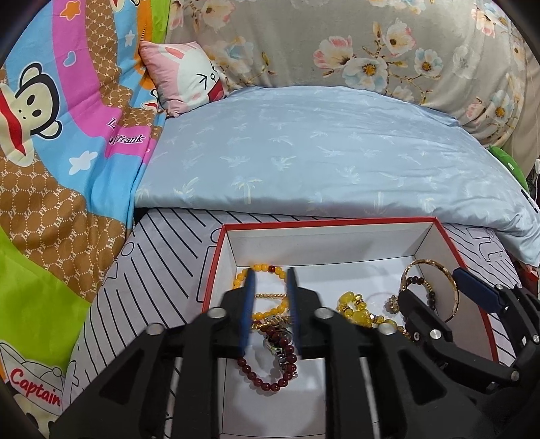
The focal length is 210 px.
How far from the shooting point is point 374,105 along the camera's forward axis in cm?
67.1

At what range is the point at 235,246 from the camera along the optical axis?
19.9 centimetres

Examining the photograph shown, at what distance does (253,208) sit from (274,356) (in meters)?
0.175

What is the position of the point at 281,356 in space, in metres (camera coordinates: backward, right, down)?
(-0.135, 0.009, 0.105)

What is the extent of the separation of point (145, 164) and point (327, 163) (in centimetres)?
32.8

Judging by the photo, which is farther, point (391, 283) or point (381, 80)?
point (381, 80)

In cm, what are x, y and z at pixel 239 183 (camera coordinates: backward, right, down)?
(-27.8, -4.1, -4.9)

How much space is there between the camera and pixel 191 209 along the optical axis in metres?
0.295

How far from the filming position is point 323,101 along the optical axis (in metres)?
0.667

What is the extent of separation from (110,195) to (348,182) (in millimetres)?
370

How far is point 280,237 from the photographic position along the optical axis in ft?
0.625

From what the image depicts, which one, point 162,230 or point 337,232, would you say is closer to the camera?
point 337,232

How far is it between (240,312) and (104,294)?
22.7 centimetres

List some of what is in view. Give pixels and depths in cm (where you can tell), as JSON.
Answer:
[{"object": "yellow bead bracelet", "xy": [263, 268]}, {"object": "cartoon blanket", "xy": [51, 152]}, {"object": "dark red bead bracelet", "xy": [267, 378]}, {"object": "small pink pillow", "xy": [186, 74], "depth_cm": 57.2}, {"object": "metal watch", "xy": [279, 348], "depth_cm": 13.8}, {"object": "light blue quilt", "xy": [321, 148], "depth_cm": 35.5}]

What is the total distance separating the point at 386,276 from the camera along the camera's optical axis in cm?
19.9

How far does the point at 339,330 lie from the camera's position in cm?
6.6

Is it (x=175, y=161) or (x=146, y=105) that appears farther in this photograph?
(x=146, y=105)

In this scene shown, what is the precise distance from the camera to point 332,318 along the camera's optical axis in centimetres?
7.3
